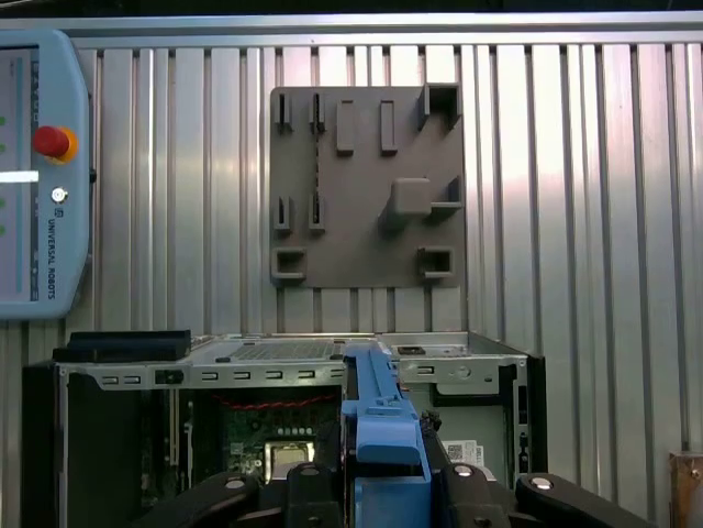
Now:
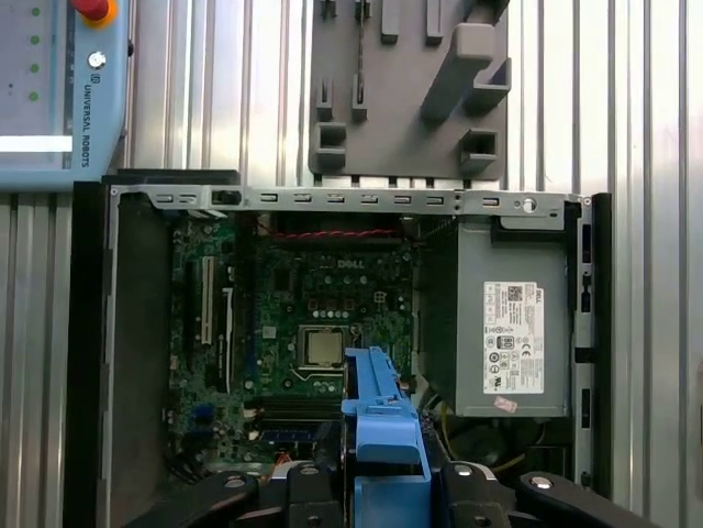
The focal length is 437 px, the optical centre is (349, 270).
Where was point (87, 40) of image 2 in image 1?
[49, 176]
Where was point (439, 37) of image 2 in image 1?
[394, 151]
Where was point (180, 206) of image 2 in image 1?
[125, 387]
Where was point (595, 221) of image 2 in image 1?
[531, 382]
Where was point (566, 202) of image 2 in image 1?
[500, 367]
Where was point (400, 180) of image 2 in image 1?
[361, 291]
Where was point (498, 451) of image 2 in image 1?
out of view
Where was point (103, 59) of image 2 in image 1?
[66, 194]
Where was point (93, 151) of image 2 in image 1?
[59, 283]
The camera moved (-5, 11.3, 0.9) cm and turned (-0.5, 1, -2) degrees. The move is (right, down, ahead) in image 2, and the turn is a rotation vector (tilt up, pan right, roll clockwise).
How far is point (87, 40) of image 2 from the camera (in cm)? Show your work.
Match in image 1: (49, 176)
Lens distortion: small
With the camera's turn undone = (49, 176) rotated by (0.5, -1, 2) degrees = (41, 160)
Parallax in y = 160 - 40 = 120 px
Pixels from centre = 160 - 270 = -110 px
Depth = (focal length · move down - pixels from centre · move ahead) / parallax = (437 · 11.3 - (-110) · 0.9) / 120 = (4938.1 - (-99)) / 120 = 5037.1 / 120 = 42.0 cm
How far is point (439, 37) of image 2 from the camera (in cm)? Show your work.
Match in image 1: (394, 151)
Lens distortion: small
With the camera's turn undone = (394, 151) rotated by (0.5, -1, 2) degrees = (391, 149)
Parallax in y = 149 - 37 = 112 px
Pixels from centre = 149 - 270 = -121 px
Depth = (focal length · move down - pixels from centre · move ahead) / parallax = (437 · 11.3 - (-121) · 0.9) / 112 = (4938.1 - (-108.9)) / 112 = 5047 / 112 = 45.1 cm
